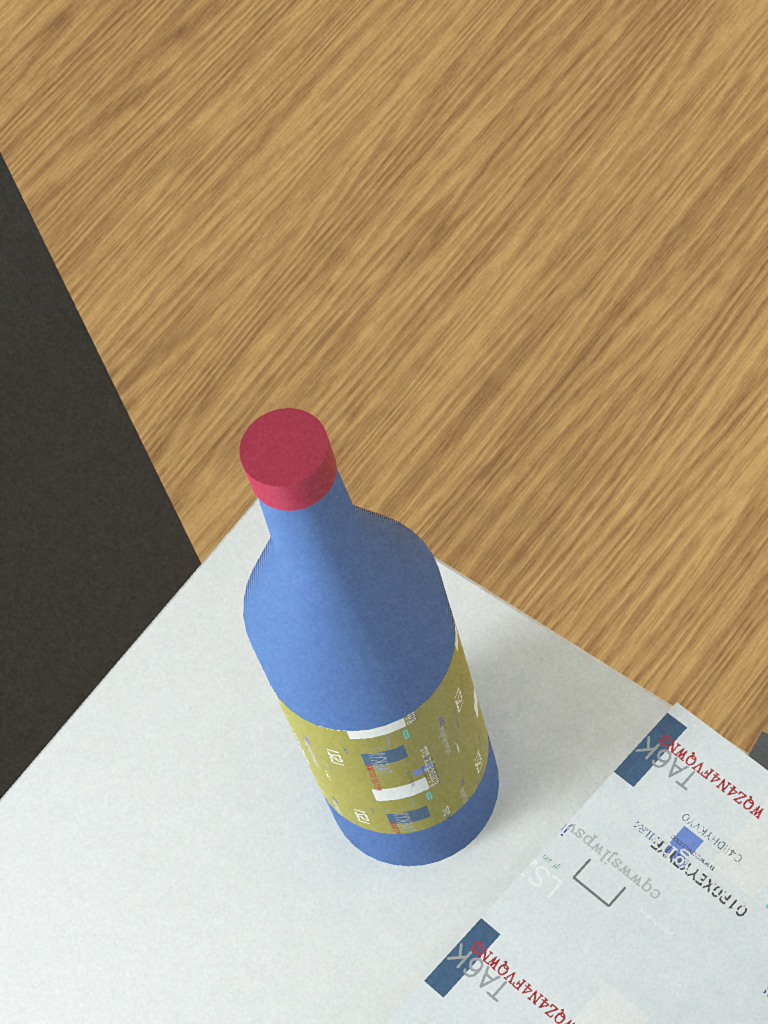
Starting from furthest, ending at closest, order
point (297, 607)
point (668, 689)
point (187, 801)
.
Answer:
1. point (668, 689)
2. point (187, 801)
3. point (297, 607)

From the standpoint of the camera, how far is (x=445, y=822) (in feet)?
3.253

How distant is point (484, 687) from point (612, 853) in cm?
10.4

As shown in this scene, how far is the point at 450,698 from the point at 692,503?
1.151 meters

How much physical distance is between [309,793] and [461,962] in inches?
4.36

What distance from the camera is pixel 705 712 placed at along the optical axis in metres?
1.944

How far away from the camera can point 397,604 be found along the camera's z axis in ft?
2.792

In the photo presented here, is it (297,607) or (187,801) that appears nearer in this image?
(297,607)

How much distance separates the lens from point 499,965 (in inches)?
38.66

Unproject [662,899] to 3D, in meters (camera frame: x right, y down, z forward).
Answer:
(0.117, 0.162, 0.985)

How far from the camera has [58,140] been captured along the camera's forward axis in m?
2.341

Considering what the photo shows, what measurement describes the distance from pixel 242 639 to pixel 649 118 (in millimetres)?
1271

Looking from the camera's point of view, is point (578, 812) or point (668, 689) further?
point (668, 689)

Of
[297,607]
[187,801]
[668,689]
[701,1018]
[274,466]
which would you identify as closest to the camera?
[274,466]

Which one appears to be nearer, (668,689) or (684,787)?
(684,787)

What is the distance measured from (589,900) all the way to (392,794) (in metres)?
0.104

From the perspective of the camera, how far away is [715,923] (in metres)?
0.976

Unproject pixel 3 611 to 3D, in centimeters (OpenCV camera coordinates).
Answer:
(-20.8, 5.4, 128.4)

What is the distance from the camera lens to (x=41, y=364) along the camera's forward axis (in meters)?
1.194

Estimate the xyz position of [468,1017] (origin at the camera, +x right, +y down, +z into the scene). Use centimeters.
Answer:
(3.5, 20.9, 97.3)

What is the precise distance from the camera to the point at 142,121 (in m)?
2.336

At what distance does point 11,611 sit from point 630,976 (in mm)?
463

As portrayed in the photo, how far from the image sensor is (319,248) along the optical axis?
222.9 cm
